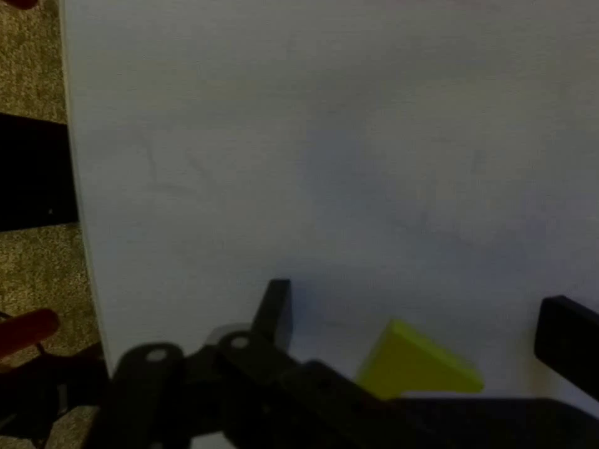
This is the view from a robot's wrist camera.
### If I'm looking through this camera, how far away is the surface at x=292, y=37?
Roughly 15.0 centimeters.

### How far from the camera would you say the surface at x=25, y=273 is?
Estimated at 102.1 centimeters.

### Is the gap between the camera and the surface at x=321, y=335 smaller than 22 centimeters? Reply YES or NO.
YES

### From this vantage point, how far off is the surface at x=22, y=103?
Close to 97.3 centimeters.

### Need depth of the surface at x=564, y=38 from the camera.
The depth is 13.6 centimeters.

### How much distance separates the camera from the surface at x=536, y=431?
Somewhere near 8.3 centimeters.

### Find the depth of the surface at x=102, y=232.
Approximately 16.8 centimeters.

